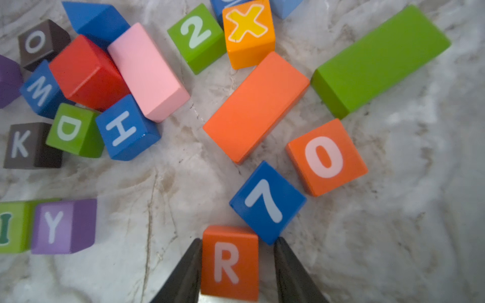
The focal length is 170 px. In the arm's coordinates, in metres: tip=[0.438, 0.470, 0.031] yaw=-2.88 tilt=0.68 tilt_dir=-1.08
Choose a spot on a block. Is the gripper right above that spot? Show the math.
Block: at (398, 47)
Spot straight below the gripper: (240, 247)
Offset right in the image ≈ 0.085 m
Offset up in the image ≈ 0.097 m
Image right, in the arm's axes = (cos(yaw), sin(yaw)) = (cos(-2.88), sin(-2.88)) = (-0.966, -0.259)
Image up, in the arm's axes = (-sin(yaw), cos(yaw)) = (0.259, -0.966)
Move = offset right × image right + offset up × image up = 0.085 × (-0.966, -0.259) + 0.097 × (0.259, -0.966) = (-0.057, -0.116) m
Goal = tip + move = (0.438, 0.470) + (-0.057, -0.116) = (0.381, 0.354) m
Distance to move = √((-0.057)² + (-0.116)²) = 0.129 m
Lined up (within 0.02 m)? 0.129 ≥ 0.02, so no
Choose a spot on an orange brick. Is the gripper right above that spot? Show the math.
Orange brick: at (329, 163)
Spot straight below the gripper: (240, 247)
Offset right in the image ≈ 0.048 m
Offset up in the image ≈ 0.042 m
Image right, in the arm's axes = (cos(yaw), sin(yaw)) = (cos(-2.88), sin(-2.88)) = (-0.966, -0.259)
Image up, in the arm's axes = (-sin(yaw), cos(yaw)) = (0.259, -0.966)
Move = offset right × image right + offset up × image up = 0.048 × (-0.966, -0.259) + 0.042 × (0.259, -0.966) = (-0.035, -0.053) m
Goal = tip + move = (0.438, 0.470) + (-0.035, -0.053) = (0.403, 0.417) m
Distance to move = √((-0.035)² + (-0.053)²) = 0.064 m
Lined up (within 0.02 m)? 0.064 ≥ 0.02, so no
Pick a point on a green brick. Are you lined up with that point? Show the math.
Green brick: at (208, 48)
Spot straight below the gripper: (240, 247)
Offset right in the image ≈ -0.019 m
Offset up in the image ≈ 0.111 m
Image right, in the arm's axes = (cos(yaw), sin(yaw)) = (cos(-2.88), sin(-2.88)) = (-0.966, -0.259)
Image up, in the arm's axes = (-sin(yaw), cos(yaw)) = (0.259, -0.966)
Move = offset right × image right + offset up × image up = -0.019 × (-0.966, -0.259) + 0.111 × (0.259, -0.966) = (0.047, -0.102) m
Goal = tip + move = (0.438, 0.470) + (0.047, -0.102) = (0.485, 0.368) m
Distance to move = √(0.047² + (-0.102)²) = 0.112 m
Lined up (within 0.02 m)? 0.112 ≥ 0.02, so no
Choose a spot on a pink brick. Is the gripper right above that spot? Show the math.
Pink brick: at (159, 92)
Spot straight below the gripper: (240, 247)
Offset right in the image ≈ -0.049 m
Offset up in the image ≈ 0.084 m
Image right, in the arm's axes = (cos(yaw), sin(yaw)) = (cos(-2.88), sin(-2.88)) = (-0.966, -0.259)
Image up, in the arm's axes = (-sin(yaw), cos(yaw)) = (0.259, -0.966)
Move = offset right × image right + offset up × image up = -0.049 × (-0.966, -0.259) + 0.084 × (0.259, -0.966) = (0.069, -0.068) m
Goal = tip + move = (0.438, 0.470) + (0.069, -0.068) = (0.507, 0.402) m
Distance to move = √(0.069² + (-0.068)²) = 0.097 m
Lined up (within 0.02 m)? 0.097 ≥ 0.02, so no
